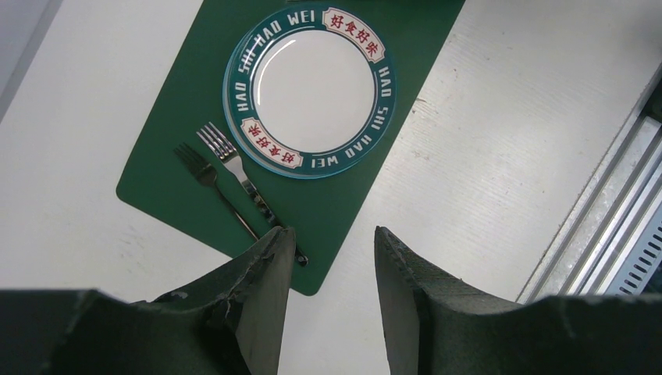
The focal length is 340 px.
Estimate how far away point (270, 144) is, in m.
0.413
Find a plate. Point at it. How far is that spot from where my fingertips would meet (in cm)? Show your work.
Where the fingertips would meet: pixel (332, 233), depth: about 14.9 cm
Plate: pixel (309, 82), depth: about 41.2 cm
Ahead = object depth - fingertip depth = 41.2 - 14.9 = 26.3 cm
Right of the fingertips: about -3.0 cm
Down from the fingertips: about -15.1 cm
Total distance = sqrt(ahead^2 + right^2 + down^2) = sqrt(26.3^2 + (-3.0)^2 + (-15.1)^2) = 30.5 cm
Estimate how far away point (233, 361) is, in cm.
6.7
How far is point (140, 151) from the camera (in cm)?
42.7
